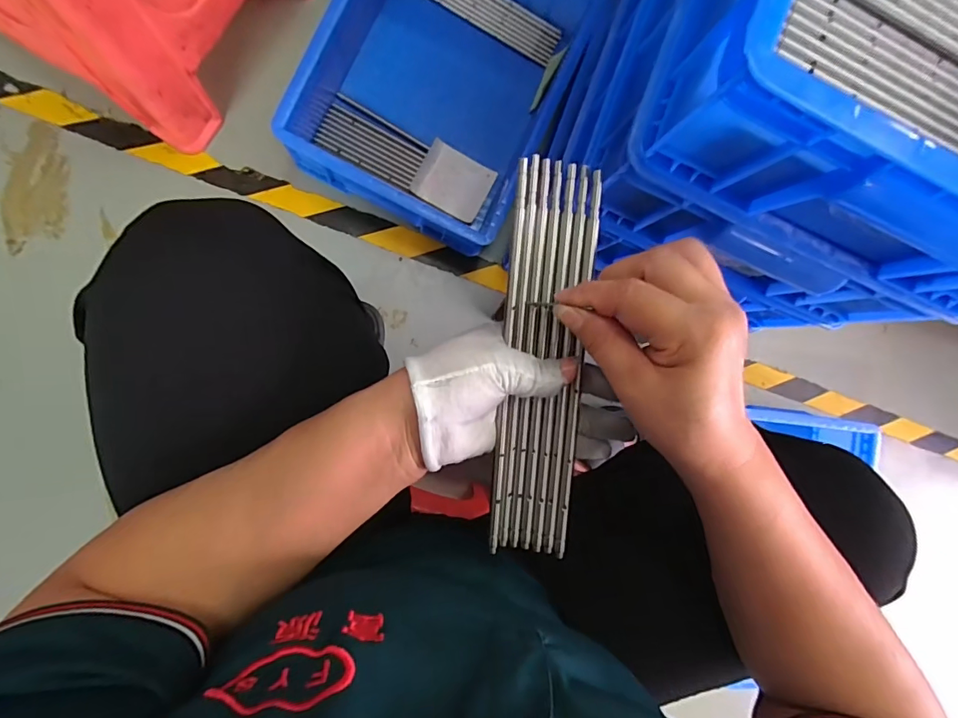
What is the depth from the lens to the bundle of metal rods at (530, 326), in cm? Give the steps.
Edges: (563, 161), (525, 549)
Physical span parallel to the image plane ≈ 25.1 cm
Span in pixels = sqrt((563 - 525)^2 + (549 - 161)^2) = 390 px
Focal length ≈ 450 px
Distance from the camera = focal length * physical span / span in pixels = 450 * 25.1 / 390 = 29.0 cm
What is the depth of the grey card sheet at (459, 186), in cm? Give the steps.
Edges: (421, 163), (485, 199)
Physical span parallel to the image plane ≈ 11.1 cm
Span in pixels = sqrt((485 - 421)^2 + (199 - 163)^2) = 73 px
Distance from the camera = focal length * physical span / span in pixels = 450 * 11.1 / 73 = 68.4 cm
